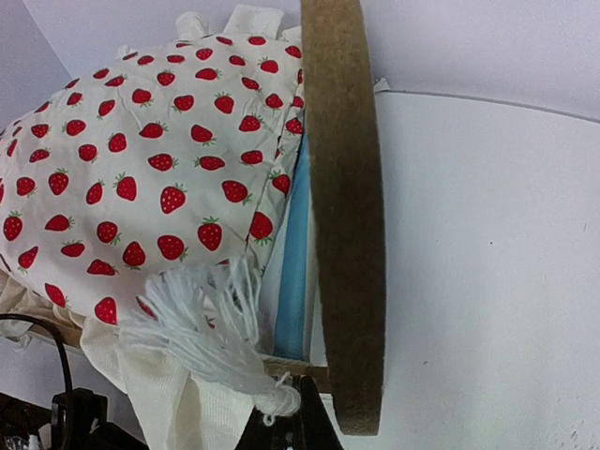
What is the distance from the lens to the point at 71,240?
0.568ft

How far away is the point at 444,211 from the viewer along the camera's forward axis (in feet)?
0.990

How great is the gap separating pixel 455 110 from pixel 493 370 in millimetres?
328

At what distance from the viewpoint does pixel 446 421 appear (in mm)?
197

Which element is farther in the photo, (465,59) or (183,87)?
(465,59)

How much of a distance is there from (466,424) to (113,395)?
33.2cm

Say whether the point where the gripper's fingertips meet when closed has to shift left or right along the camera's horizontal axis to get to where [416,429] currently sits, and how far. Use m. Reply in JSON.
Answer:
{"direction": "right", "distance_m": 0.095}

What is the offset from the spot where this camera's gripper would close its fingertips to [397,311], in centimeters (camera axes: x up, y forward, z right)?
(-2.1, 16.6, 9.0)

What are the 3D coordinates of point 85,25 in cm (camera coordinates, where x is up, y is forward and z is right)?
(40.2, 46.8, -41.8)

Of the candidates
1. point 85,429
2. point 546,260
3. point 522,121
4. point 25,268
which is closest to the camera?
point 25,268

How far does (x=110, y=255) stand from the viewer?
17.8 cm

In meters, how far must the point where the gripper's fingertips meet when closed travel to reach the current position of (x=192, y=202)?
0.146

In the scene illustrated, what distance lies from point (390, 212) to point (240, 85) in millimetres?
191

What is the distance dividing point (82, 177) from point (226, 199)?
108 millimetres

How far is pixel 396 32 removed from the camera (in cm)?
36.8

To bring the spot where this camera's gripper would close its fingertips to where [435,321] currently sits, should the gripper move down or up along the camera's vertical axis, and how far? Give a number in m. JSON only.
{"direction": "down", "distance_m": 0.028}

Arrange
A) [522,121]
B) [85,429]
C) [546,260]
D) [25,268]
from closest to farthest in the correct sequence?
[25,268] → [85,429] → [546,260] → [522,121]

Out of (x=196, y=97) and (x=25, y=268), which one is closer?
(x=25, y=268)

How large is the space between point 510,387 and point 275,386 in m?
0.227

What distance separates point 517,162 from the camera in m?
0.311

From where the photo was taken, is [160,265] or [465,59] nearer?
[160,265]

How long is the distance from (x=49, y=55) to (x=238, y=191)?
0.740 meters

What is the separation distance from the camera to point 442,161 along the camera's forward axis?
337 mm

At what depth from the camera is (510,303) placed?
0.233 m

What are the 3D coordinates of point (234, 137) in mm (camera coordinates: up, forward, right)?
(69, 244, -46)

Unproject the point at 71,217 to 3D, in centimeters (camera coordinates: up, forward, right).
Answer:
(0.6, 18.1, -14.9)

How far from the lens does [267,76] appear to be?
283 mm
